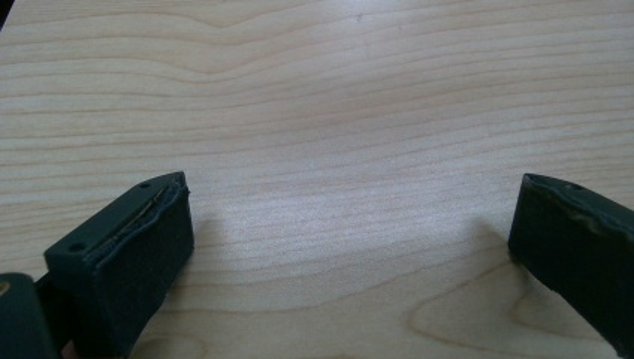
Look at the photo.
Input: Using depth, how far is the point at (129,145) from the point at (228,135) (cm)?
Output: Around 3.5 centimetres
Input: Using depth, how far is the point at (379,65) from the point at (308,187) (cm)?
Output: Around 5.8 centimetres
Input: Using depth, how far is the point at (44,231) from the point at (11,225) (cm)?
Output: Around 1.1 centimetres
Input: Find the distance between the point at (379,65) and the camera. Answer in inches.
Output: Around 5.0 inches
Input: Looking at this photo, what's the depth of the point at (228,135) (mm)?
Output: Around 115 millimetres
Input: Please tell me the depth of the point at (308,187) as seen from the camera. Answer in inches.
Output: Around 4.2 inches
